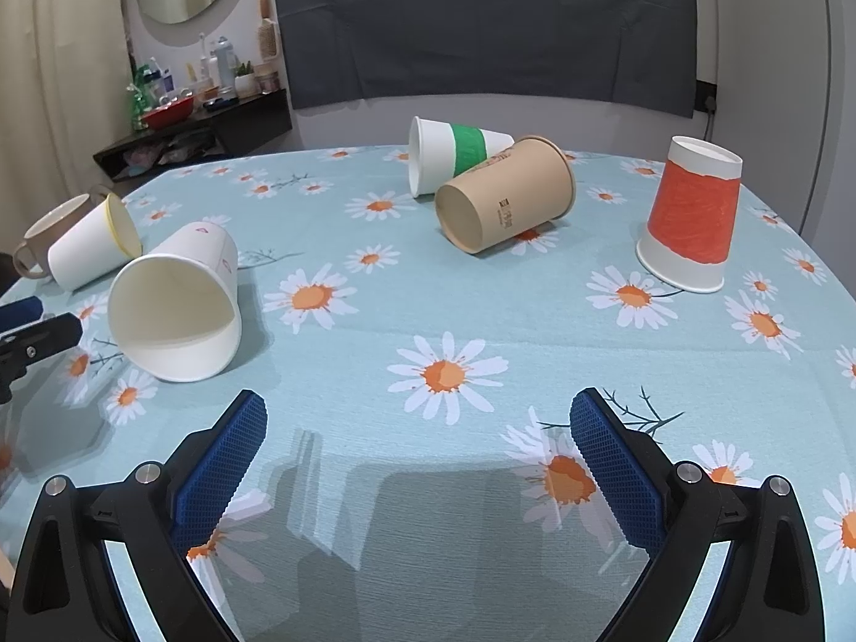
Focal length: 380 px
- width (the brown cup @ 525,187): 5.4 centimeters
